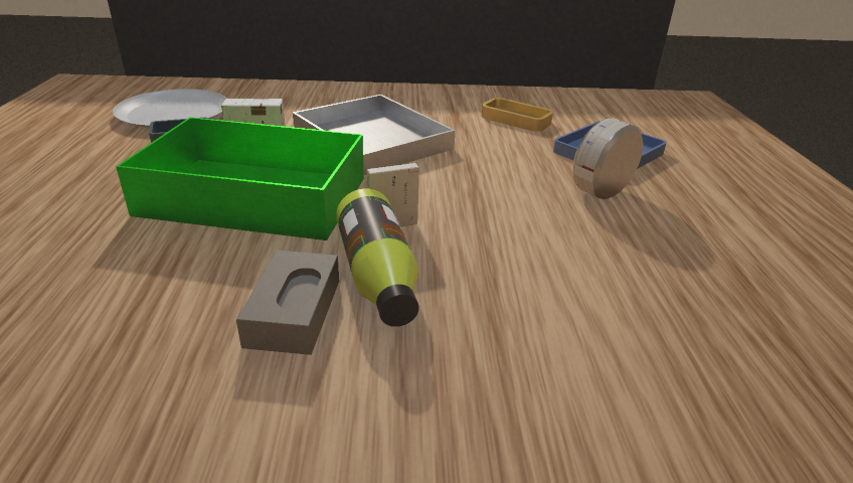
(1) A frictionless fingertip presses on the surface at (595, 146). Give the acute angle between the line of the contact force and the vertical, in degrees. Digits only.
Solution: 54
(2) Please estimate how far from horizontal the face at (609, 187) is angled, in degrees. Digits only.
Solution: 90
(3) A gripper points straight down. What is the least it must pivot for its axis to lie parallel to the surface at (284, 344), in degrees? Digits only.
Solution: 0
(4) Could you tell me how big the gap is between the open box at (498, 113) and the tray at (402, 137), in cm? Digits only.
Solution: 11
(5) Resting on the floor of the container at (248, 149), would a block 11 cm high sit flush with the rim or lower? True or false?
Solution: false
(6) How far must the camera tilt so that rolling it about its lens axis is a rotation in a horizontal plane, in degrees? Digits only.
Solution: 58
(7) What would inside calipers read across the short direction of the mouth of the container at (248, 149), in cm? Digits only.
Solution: 13
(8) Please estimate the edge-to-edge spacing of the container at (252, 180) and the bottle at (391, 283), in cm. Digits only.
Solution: 1
